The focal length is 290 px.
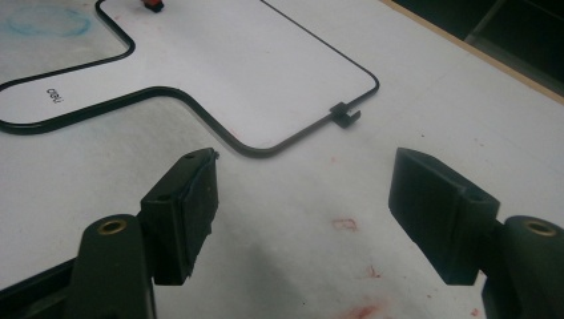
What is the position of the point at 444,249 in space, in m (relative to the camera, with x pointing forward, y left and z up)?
(0.076, -0.043, -0.024)

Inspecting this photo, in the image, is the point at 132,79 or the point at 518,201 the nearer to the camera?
the point at 132,79

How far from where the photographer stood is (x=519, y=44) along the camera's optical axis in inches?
48.00

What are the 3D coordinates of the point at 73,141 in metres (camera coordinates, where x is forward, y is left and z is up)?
(0.148, 0.107, 0.009)

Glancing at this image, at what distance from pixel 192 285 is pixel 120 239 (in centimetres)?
6.7

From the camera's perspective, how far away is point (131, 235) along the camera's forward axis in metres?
0.063

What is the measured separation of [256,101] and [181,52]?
7.1 centimetres

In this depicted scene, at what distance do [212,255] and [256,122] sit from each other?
8.8 centimetres

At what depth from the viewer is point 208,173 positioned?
3.57 inches

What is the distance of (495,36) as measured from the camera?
4.133ft

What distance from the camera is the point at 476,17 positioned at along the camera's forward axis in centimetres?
128.0

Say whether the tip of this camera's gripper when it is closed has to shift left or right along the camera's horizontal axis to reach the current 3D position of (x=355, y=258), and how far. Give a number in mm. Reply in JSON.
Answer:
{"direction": "right", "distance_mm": 28}

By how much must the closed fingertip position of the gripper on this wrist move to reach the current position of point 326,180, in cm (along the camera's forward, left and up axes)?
(6.1, -1.8, -0.6)

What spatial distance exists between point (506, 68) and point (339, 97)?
30.9 centimetres

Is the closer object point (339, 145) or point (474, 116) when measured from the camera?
point (339, 145)

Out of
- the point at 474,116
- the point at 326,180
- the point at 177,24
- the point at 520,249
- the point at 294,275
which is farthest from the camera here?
the point at 474,116

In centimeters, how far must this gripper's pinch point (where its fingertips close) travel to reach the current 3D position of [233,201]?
5.1

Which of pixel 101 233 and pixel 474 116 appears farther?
pixel 474 116

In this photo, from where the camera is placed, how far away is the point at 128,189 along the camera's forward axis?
139mm

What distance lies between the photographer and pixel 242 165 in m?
0.164

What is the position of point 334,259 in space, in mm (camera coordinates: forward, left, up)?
(141, -26, -49)

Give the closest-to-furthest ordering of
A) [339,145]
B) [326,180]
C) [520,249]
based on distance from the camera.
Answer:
[520,249] → [326,180] → [339,145]

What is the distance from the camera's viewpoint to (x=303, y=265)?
13.6 cm

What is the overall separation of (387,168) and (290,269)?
0.100 m

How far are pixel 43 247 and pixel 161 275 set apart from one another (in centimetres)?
7.9

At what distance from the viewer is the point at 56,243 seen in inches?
4.58

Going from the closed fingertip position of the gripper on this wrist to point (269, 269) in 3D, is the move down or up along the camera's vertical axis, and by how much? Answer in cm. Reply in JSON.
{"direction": "down", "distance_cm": 4.3}
